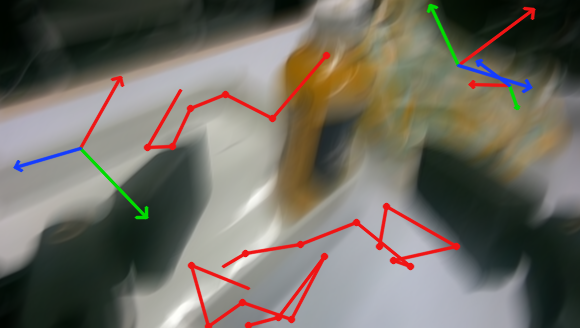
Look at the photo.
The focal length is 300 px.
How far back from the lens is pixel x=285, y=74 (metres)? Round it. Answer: ~0.18 m
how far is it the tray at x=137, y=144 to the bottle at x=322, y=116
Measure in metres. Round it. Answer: ~0.21 m
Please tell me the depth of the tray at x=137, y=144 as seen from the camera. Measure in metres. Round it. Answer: ~0.30 m
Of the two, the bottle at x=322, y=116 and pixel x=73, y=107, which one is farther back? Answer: pixel x=73, y=107
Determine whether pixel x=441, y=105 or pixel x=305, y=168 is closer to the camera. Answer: pixel x=305, y=168
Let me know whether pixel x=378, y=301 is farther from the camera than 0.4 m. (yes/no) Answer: no
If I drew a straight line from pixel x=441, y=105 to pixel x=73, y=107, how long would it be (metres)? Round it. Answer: ~0.42 m
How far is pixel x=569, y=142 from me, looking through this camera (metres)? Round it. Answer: ~0.38 m
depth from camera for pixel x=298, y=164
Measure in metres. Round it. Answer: ~0.22 m
